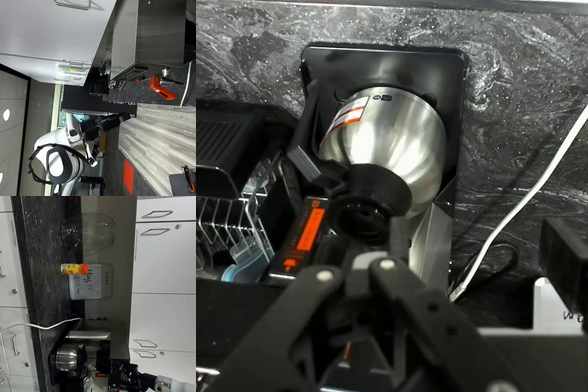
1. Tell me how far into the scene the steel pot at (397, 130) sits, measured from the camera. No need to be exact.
About 50 centimetres
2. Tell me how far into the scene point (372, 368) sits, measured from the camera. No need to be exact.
About 26 centimetres
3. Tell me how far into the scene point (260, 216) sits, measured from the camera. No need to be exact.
About 58 centimetres
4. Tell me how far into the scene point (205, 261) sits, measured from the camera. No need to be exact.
About 78 centimetres
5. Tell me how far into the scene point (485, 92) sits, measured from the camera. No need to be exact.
About 53 centimetres
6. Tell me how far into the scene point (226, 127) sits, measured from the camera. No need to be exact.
About 56 centimetres
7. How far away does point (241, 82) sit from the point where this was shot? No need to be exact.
About 61 centimetres
